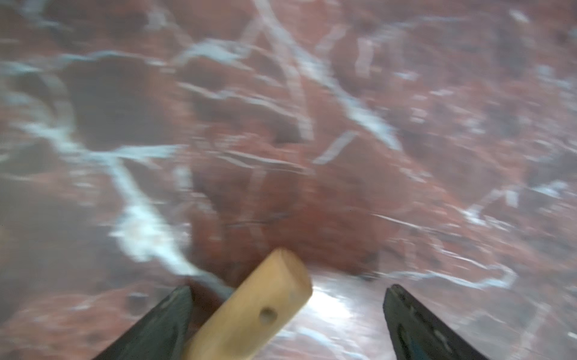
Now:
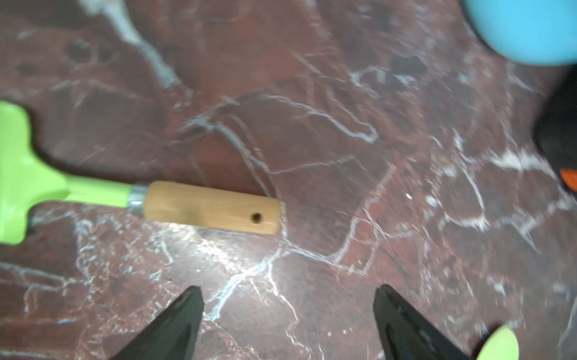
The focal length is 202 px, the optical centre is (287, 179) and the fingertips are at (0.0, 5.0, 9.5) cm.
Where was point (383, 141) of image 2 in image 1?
[526, 279]
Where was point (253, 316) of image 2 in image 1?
out of view
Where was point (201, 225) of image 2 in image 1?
out of view
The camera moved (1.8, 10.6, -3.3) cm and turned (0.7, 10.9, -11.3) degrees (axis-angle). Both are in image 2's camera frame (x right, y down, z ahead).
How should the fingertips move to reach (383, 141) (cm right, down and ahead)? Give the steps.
Same point in image 1: (526, 279)
Lens distortion: small
With the camera's turn undone = (526, 279) rotated by (-0.7, -10.9, 11.3) degrees = (432, 300)
Parallax in y = 300 - 141 = 159 px
Pixels from centre = 300 - 179 = 121 px
Depth = (focal length × move down - pixels from centre × move ahead) / parallax = (202 × 10.6 - 121 × (-3.3)) / 159 = (2141.2 - (-399.3)) / 159 = 2540.5 / 159 = 16.0 cm
Right of the camera ≈ 7.6 cm
Down from the camera ≈ -2.8 cm
From the fingertips = (right, down, depth) - fingertips = (7.6, -2.8, 16.0) - (0.0, 5.0, 9.5) = (7.6, -7.8, 6.5) cm
Between the fingers? no
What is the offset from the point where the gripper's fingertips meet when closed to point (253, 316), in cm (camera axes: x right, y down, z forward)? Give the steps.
Same point in image 1: out of view, so can't triangulate
Depth by eye ≈ 16.4 cm
Right of the camera ≈ -2.8 cm
Down from the camera ≈ 10.5 cm
From the fingertips = (right, down, depth) - fingertips = (-2.8, 10.5, 16.4) - (0.0, 5.0, 9.5) = (-2.8, 5.5, 6.9) cm
Between the fingers? no
